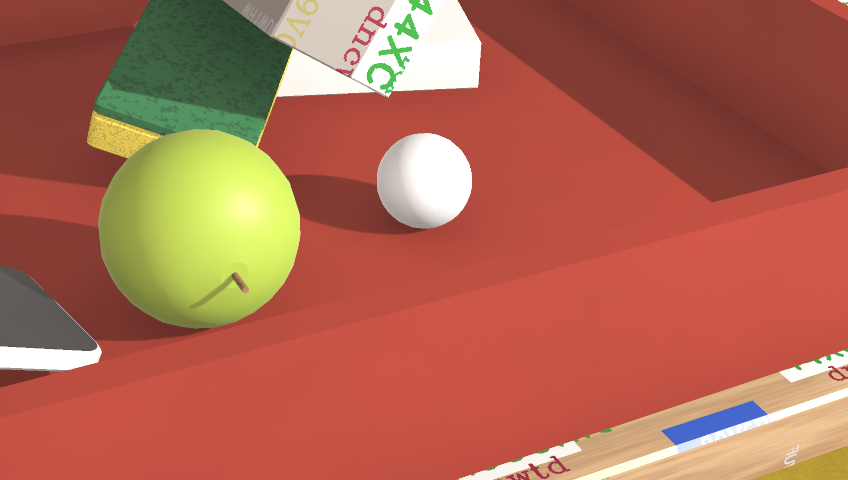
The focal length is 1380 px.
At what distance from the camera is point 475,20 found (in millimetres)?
774

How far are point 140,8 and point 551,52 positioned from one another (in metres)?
0.222

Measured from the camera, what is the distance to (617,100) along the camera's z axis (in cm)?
69.6

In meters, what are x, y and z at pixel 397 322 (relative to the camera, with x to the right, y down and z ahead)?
(-0.008, 0.024, 0.408)

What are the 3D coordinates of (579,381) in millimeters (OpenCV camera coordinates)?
(52, 47, 462)

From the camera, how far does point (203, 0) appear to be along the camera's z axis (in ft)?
2.108

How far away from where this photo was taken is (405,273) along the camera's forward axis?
55.4cm

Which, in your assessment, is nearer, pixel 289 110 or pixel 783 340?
pixel 783 340

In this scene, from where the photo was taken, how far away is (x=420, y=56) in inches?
26.95

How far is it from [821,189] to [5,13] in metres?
0.432

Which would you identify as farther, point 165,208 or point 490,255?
point 490,255

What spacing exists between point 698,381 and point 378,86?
0.587ft

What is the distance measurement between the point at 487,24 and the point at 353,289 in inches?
10.81

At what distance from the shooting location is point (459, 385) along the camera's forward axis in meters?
0.435

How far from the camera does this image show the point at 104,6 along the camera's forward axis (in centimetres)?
73.4

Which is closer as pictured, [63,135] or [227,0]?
[227,0]

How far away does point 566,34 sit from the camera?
0.764m
